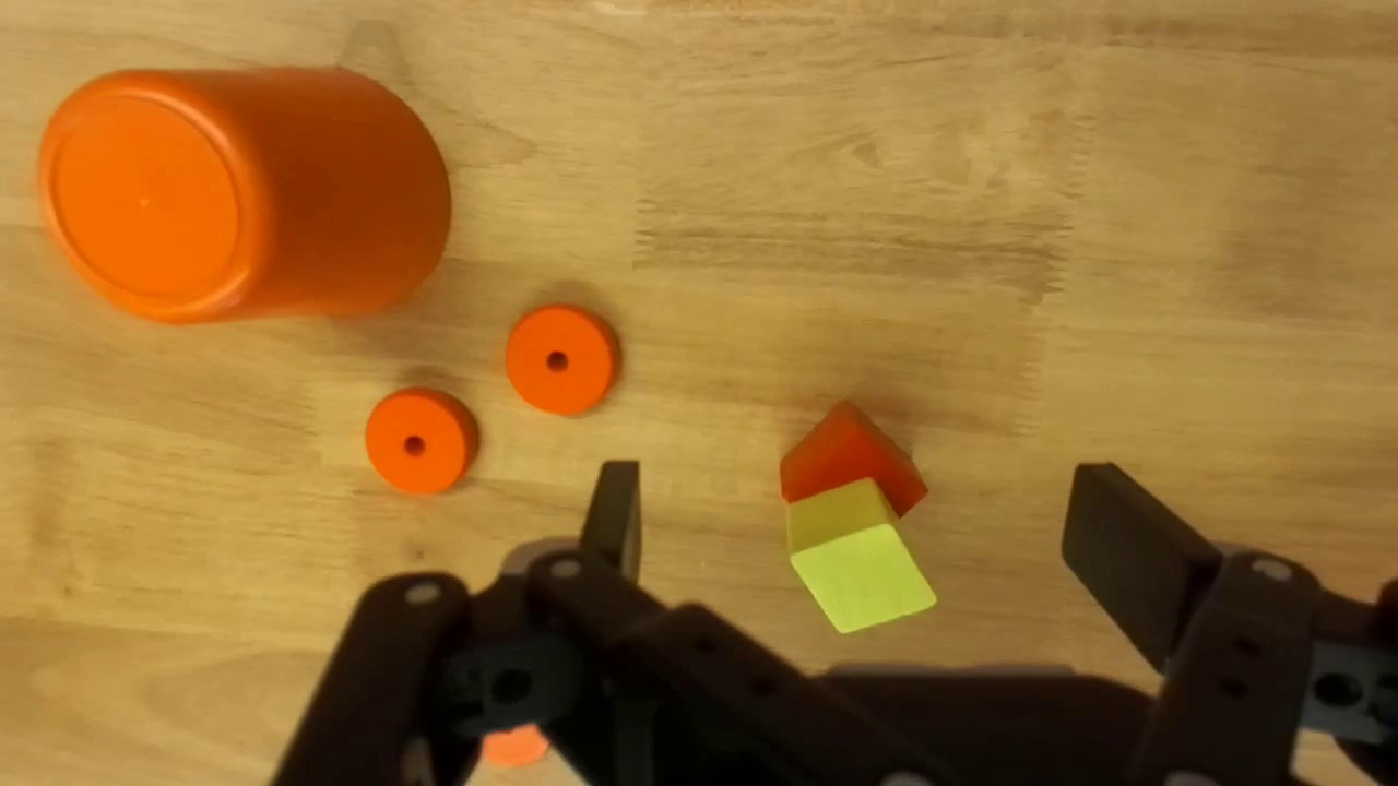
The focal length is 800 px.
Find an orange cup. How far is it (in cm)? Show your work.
Position in the image: (258, 198)
Edge pixels: (242, 71), (245, 316)
Size in pixels = sqrt((245 - 242)**2 + (316 - 71)**2) = 245 px
Real size ~ 6.0 cm
Depth = focal length * real size / size in pixels = 800 * 6.0 / 245 = 19.6 cm
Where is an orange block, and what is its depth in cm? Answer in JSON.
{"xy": [841, 453], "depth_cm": 24.0}
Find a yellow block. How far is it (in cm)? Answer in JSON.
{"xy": [857, 568], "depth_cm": 21.4}
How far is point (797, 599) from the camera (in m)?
0.288
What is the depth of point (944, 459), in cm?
27.0
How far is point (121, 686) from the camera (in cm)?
31.9
